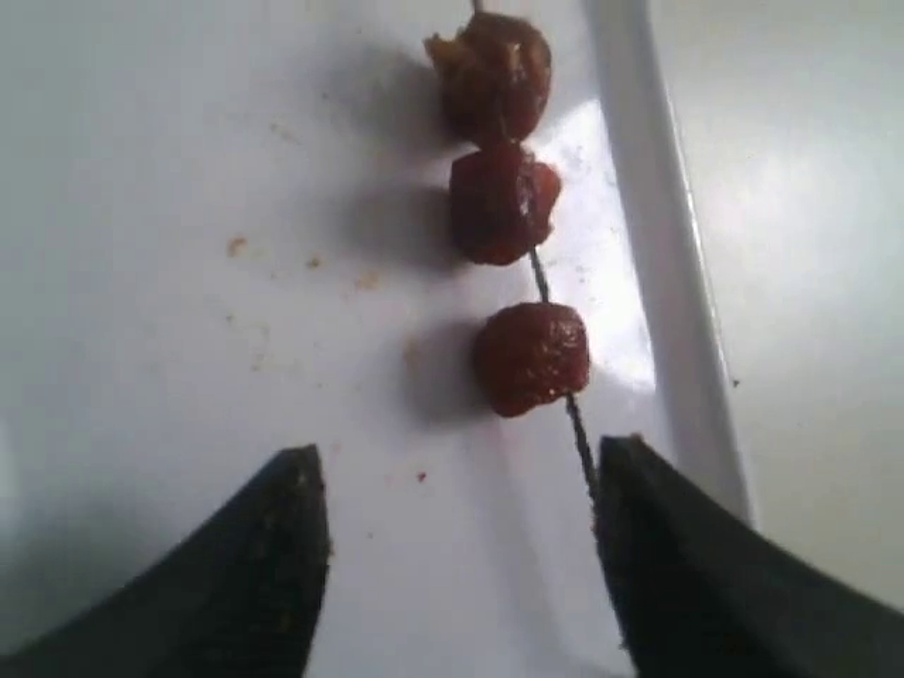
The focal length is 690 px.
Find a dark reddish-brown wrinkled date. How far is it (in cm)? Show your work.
Pixel: (531, 353)
Endpoints: (477, 375), (586, 332)
Size in the image = sqrt((586 - 477)^2 + (375 - 332)^2) = 117 px
Physical size: about 2.6 cm
Depth = focal length * physical size / size in the image = 690 * 2.6 / 117 = 15.3 cm
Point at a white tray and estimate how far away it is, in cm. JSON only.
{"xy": [174, 127], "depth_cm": 12.9}
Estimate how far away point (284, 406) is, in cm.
13.7
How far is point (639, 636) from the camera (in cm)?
9.9
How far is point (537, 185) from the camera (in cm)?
15.1
